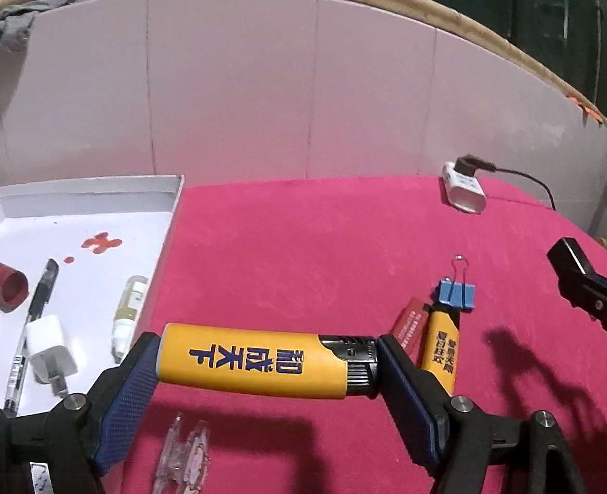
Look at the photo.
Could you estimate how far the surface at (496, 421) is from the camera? 6.8 centimeters
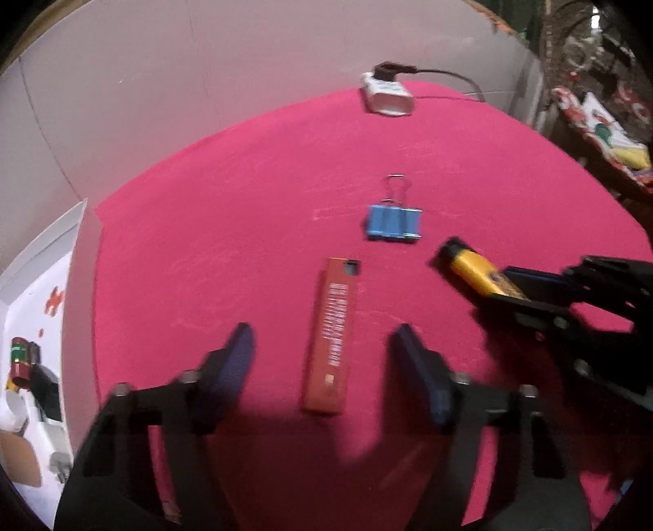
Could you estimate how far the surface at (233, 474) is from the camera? 8.3 centimeters
